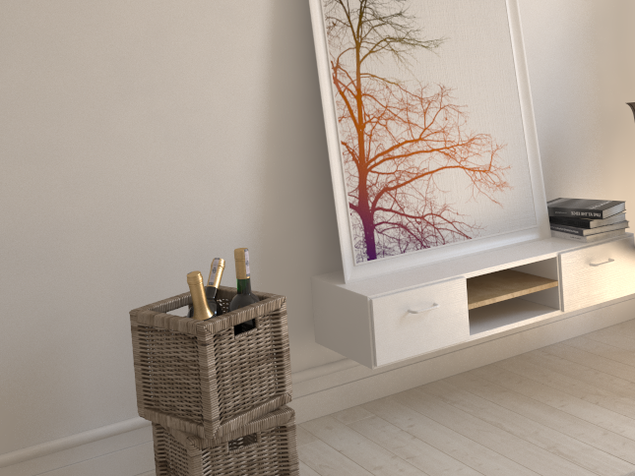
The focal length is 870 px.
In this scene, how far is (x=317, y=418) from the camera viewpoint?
2.85m

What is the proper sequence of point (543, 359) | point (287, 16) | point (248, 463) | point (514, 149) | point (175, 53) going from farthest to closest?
point (543, 359)
point (514, 149)
point (287, 16)
point (175, 53)
point (248, 463)

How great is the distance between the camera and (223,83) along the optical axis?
2.55m

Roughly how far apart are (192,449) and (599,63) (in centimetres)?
218

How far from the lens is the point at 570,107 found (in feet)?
10.7

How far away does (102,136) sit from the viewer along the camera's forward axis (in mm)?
2392

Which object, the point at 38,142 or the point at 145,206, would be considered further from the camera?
the point at 145,206

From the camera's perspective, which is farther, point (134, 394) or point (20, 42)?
point (134, 394)

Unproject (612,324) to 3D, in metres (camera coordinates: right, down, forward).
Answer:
(1.17, 0.34, 3.49)

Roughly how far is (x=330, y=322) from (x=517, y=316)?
2.05ft

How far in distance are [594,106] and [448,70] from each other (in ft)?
2.64

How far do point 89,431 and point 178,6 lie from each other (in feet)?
3.94

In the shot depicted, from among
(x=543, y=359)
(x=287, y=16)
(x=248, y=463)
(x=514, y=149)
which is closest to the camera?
(x=248, y=463)

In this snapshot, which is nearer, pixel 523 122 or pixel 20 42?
pixel 20 42

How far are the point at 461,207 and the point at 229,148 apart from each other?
0.81 metres

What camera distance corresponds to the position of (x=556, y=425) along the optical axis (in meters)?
2.65

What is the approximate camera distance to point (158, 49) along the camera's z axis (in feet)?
7.99

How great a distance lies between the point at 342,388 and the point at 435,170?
2.49ft

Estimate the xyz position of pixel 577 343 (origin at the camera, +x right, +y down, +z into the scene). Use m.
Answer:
(0.97, 0.39, 3.32)

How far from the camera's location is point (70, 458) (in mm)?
2476

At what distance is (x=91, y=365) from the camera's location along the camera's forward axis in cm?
247

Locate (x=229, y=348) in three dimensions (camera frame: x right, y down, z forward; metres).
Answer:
(-0.21, 0.26, 2.14)

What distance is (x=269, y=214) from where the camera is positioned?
2683mm
